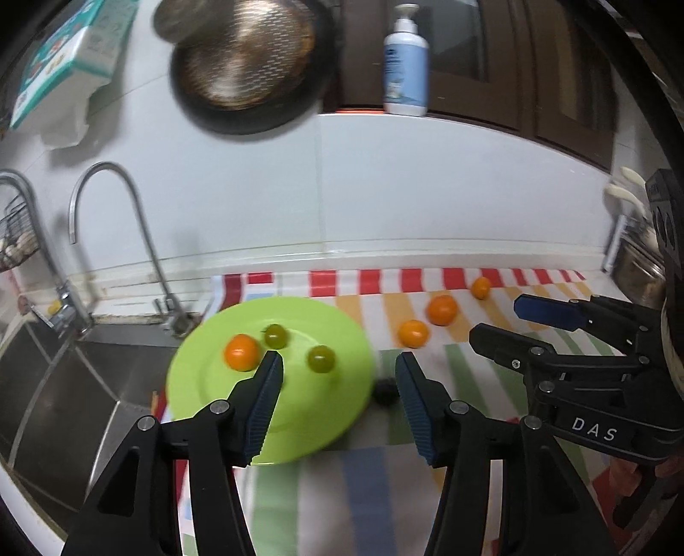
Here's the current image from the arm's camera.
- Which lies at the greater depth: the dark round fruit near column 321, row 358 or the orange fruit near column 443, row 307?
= orange fruit
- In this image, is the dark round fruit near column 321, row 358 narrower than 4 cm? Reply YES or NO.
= YES
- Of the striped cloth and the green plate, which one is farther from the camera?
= green plate
